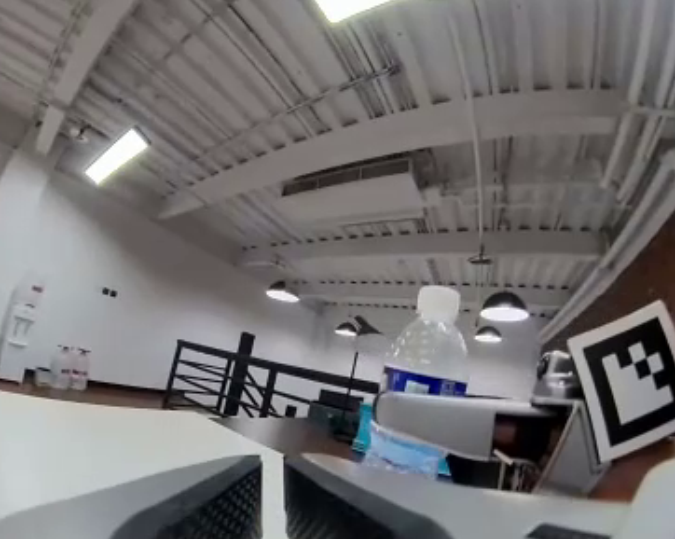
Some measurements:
Question: I'd like to know which is nearer the camera: the surface at (271, 372) or the surface at (230, 323). Tell me briefly.
Answer: Pretty sure it's the surface at (271, 372).

Question: Please report the distance between the lens and the surface at (248, 86). Use centimeters. Tell me briefly.
Answer: Its depth is about 196 centimeters.

Question: Looking at this photo, what's the depth of the surface at (301, 148)? Use centimeters. Tell me briefly.
Answer: It's about 244 centimeters away.

Question: need distance the surface at (230, 323) to the surface at (271, 372)
Use centimeters. Tell me briefly.
Answer: Around 297 centimeters.

Question: How far is it from the surface at (301, 148) over to the surface at (517, 269)? Use centimeters. Tell me briefly.
Answer: Close to 349 centimeters.

Question: Camera distance of the surface at (517, 269)? Use centimeters. Tell me briefly.
Answer: Approximately 404 centimeters.

